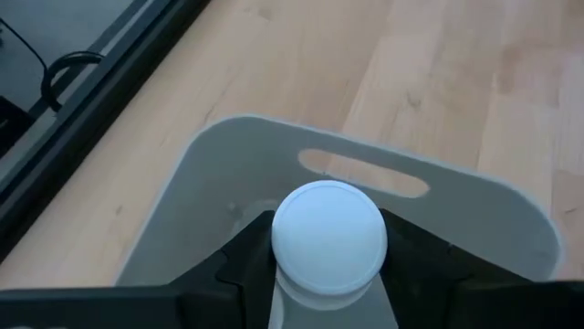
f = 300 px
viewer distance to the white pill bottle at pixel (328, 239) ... 0.088 meters
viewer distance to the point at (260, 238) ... 0.080 meters
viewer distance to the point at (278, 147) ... 0.138 meters
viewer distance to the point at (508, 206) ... 0.115 meters
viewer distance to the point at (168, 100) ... 0.220 meters
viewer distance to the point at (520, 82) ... 0.218 meters
